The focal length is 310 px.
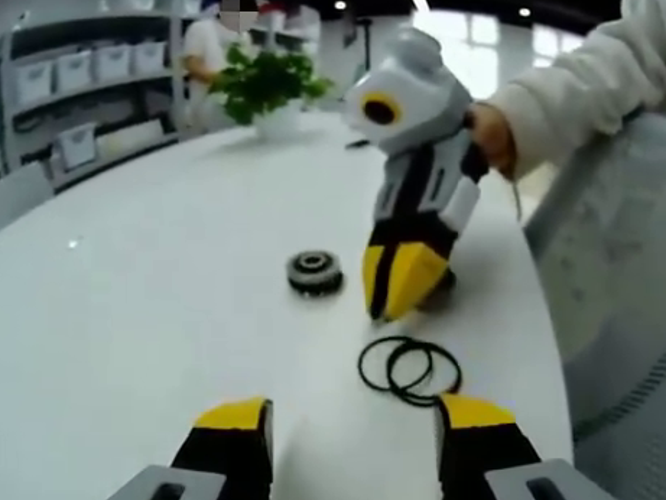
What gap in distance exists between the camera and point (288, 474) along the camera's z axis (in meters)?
0.113

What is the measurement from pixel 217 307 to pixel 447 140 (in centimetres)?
20.8

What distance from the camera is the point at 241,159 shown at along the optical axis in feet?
2.225

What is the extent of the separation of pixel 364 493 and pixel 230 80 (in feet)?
2.944

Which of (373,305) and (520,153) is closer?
(373,305)

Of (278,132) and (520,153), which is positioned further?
(278,132)

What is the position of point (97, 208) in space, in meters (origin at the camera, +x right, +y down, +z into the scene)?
(-0.469, -0.084, 0.474)

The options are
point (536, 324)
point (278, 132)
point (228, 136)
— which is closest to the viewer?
point (536, 324)

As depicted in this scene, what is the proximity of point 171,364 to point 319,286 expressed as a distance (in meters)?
0.121

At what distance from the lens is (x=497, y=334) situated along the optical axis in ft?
0.601

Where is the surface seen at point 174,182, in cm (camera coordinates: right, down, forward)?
(-32.9, -13.9, 56.4)

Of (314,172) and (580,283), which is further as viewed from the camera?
(314,172)

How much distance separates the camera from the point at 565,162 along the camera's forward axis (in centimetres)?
27.4

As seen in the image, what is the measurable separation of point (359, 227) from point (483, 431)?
27.3 centimetres

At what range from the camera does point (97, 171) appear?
1.808 m

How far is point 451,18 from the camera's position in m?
3.775

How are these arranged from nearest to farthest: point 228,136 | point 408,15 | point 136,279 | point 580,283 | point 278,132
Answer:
1. point 580,283
2. point 136,279
3. point 278,132
4. point 228,136
5. point 408,15

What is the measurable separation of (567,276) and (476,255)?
3.85 inches

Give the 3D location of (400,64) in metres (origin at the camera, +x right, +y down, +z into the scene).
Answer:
(0.043, -0.123, 0.172)

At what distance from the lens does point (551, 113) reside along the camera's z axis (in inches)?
8.16

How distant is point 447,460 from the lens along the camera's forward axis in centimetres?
6.8

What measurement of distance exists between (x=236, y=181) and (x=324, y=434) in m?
0.474

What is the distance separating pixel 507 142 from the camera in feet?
0.711
